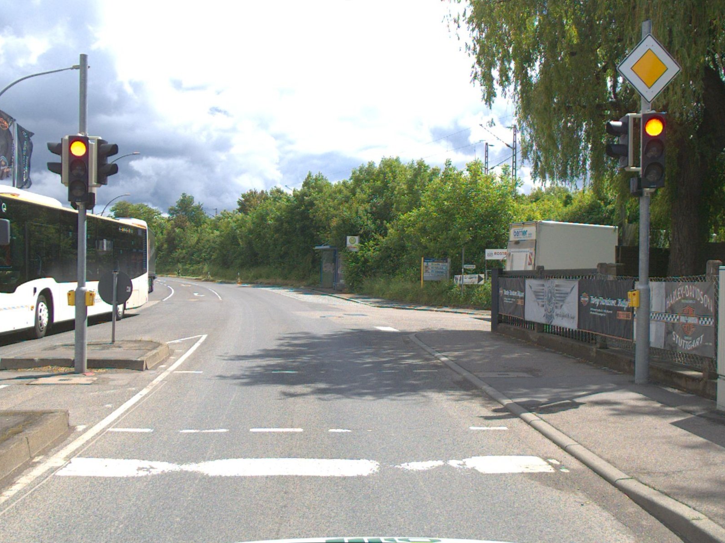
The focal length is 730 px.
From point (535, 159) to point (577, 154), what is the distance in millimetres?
1410

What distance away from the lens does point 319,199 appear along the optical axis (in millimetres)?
56876

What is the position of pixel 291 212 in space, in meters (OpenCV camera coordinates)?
(-6.13, -4.80, 62.66)

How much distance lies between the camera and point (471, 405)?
8.27 m

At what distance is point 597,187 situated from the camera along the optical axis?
2151cm

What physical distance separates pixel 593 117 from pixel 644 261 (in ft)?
19.0

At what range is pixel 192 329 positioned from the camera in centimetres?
1842

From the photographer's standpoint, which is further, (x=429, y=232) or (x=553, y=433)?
(x=429, y=232)

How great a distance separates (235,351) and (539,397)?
6602mm

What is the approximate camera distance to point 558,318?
13.2m

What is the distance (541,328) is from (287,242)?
4986 cm

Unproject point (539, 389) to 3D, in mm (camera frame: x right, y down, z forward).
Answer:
(2114, 1345, 8788)

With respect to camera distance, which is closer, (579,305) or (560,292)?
(579,305)

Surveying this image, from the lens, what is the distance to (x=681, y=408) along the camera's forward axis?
7.44m

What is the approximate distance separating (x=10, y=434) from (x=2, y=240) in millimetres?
8620

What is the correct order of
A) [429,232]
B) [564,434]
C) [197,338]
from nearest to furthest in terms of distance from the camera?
[564,434], [197,338], [429,232]

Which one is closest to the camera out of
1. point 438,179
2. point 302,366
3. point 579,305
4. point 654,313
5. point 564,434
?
point 564,434

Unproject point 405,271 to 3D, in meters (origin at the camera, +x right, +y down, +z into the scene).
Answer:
(2.42, 0.01, 41.57)

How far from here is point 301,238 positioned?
62231mm

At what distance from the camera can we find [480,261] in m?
35.4

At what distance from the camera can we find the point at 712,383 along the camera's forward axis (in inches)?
322

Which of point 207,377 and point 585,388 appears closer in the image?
point 585,388

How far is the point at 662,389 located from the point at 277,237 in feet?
209
